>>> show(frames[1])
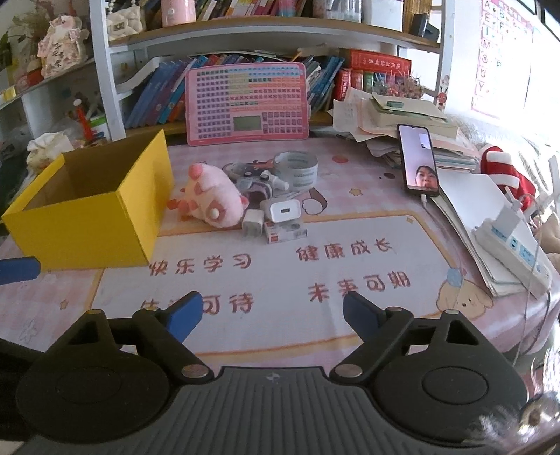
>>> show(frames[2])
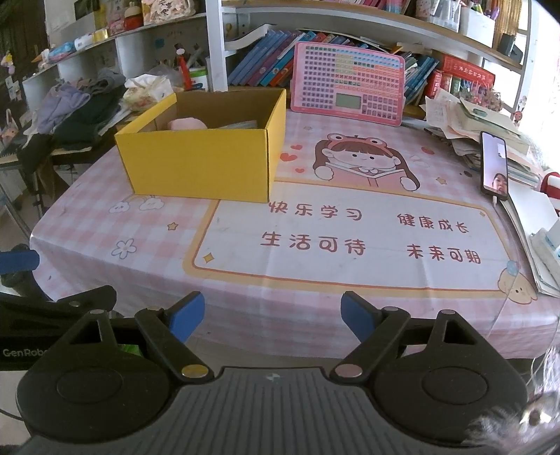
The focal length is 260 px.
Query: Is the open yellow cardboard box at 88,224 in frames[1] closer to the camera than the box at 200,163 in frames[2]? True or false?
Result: true
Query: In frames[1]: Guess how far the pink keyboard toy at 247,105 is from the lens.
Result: 60.9 centimeters
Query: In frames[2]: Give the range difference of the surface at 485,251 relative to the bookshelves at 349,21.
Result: -32.0 centimeters
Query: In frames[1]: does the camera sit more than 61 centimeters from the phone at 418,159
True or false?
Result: false
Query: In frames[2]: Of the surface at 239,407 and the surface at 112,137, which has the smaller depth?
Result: the surface at 239,407
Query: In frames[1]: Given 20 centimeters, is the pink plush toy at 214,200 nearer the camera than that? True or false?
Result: false
